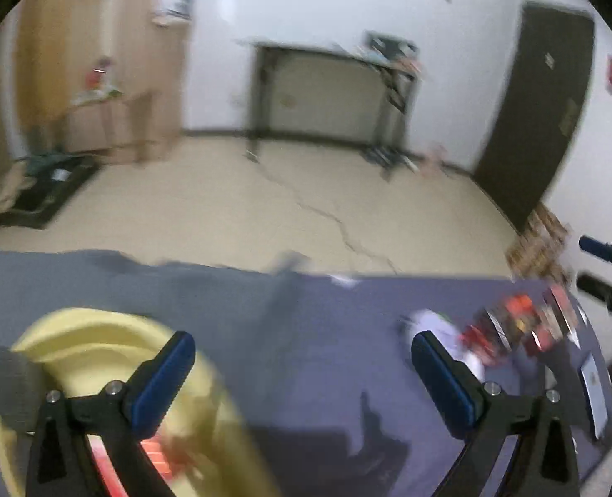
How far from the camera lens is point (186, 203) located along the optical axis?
1.06 metres

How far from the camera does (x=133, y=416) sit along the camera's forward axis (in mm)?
48

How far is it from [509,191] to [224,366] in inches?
83.42

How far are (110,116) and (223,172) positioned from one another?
2.678 feet

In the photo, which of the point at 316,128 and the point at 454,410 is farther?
the point at 316,128

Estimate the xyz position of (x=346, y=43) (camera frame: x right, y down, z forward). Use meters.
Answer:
(0.269, -1.345, 1.251)

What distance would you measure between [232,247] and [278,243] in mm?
172

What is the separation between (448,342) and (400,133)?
158.2 centimetres

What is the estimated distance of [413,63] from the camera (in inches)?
38.22

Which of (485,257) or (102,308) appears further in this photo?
(485,257)

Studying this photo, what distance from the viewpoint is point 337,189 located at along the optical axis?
132.0 cm

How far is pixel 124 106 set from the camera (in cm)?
98.5

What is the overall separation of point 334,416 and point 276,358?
68mm

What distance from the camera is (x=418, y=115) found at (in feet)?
5.20

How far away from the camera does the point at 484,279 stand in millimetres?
310

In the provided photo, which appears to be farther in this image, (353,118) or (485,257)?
(353,118)

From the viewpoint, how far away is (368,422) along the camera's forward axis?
0.17m

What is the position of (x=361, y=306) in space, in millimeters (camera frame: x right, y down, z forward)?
(56, 59, 249)

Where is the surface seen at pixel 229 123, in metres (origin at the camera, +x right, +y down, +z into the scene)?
(-0.531, -0.872, 1.573)

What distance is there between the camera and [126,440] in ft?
0.13

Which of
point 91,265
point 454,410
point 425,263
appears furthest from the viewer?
point 425,263

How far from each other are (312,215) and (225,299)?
0.93m

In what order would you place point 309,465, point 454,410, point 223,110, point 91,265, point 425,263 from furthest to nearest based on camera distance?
point 223,110
point 425,263
point 91,265
point 309,465
point 454,410
